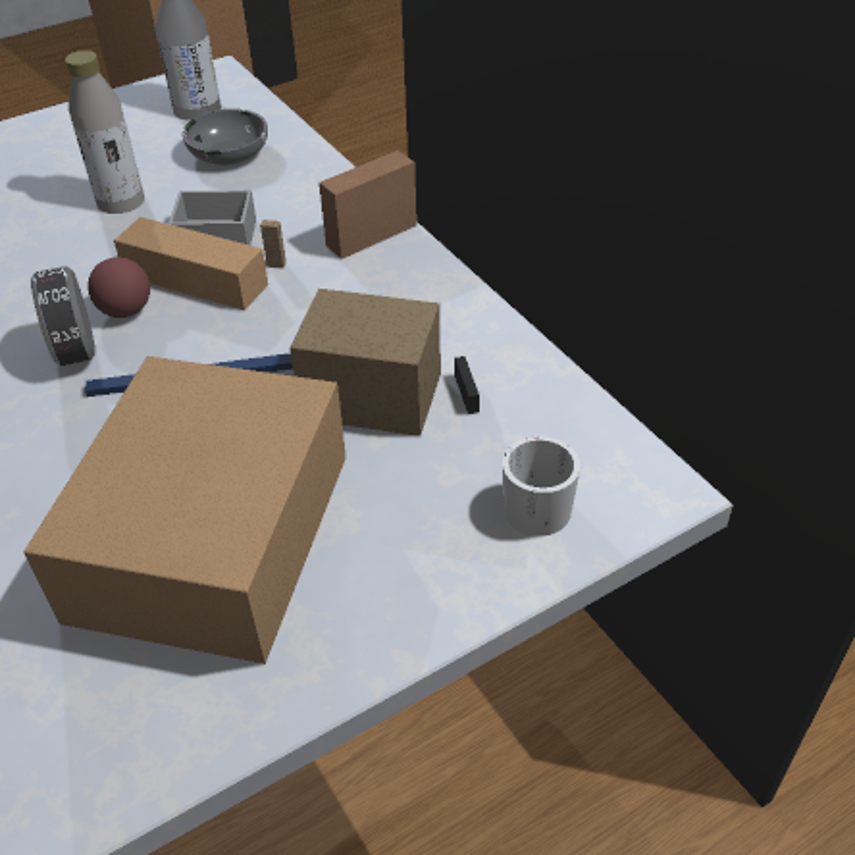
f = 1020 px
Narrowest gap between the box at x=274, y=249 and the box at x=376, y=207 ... 1.8 in
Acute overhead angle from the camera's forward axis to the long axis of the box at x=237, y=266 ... 64 degrees
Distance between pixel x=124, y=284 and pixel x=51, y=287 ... 3.1 in
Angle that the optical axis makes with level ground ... 45 degrees
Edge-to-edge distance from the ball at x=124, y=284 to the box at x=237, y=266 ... 0.7 in
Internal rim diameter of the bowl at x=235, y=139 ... 3.5 in
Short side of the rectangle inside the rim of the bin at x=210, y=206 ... 2.1 in
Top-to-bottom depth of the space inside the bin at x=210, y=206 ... 1.3 in
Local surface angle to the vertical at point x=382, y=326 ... 90 degrees
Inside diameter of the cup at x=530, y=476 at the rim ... 1.9 in
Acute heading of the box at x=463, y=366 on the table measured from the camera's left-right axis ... 78 degrees
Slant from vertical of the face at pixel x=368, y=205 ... 0 degrees
